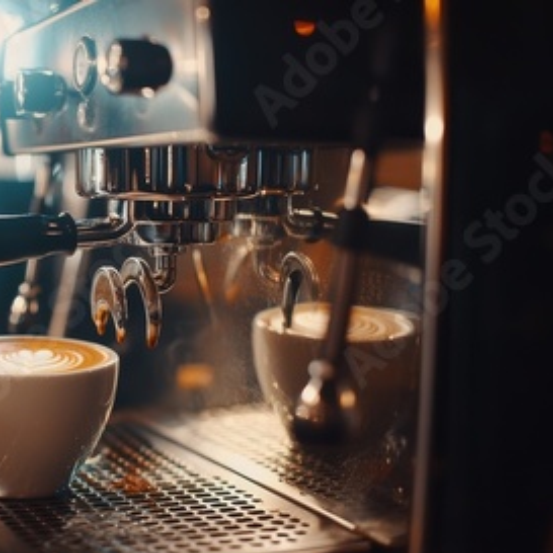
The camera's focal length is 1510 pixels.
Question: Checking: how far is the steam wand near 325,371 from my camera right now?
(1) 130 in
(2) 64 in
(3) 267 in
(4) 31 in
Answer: (4)

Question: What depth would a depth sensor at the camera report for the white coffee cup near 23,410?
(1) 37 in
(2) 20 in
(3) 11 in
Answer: (1)

